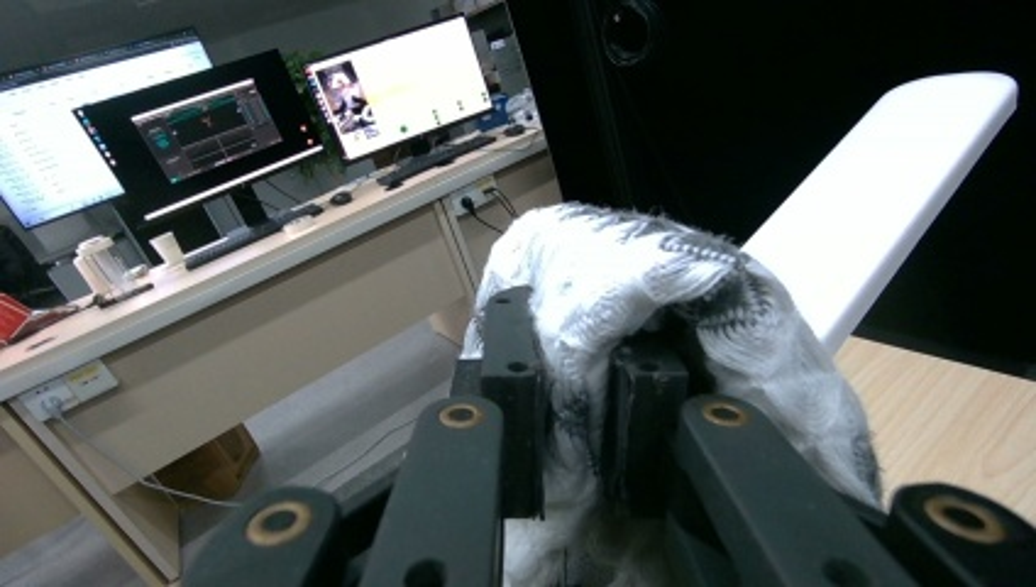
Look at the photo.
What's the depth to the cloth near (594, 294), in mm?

83 mm.

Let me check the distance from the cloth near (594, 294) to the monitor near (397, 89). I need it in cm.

200.0 cm.

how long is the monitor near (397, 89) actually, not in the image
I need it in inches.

23.3 in.

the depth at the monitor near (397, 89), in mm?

1891 mm.

